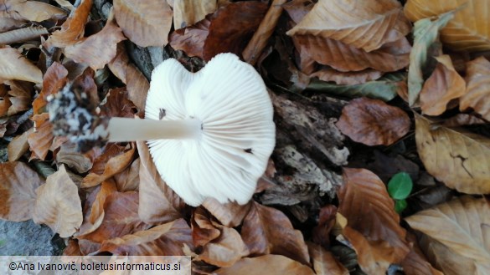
The actual distance between the white mushroom at x=205, y=129 and point x=30, y=180 is close to 152 millimetres.
Relative to the camera, the mushroom stem sits at a depth of 306 millimetres.
The white mushroom has a depth from the camera of 325 millimetres.
The direct distance between the green leaf at x=363, y=89 and the dry brown leaf at x=353, y=54 works out to 19 millimetres.
The distance between the camera and the green leaf at x=363, y=89 comes out to 330 millimetres.
Between the curled dead leaf at x=59, y=204 and point x=404, y=153, the object deeper in the scene is the curled dead leaf at x=59, y=204.
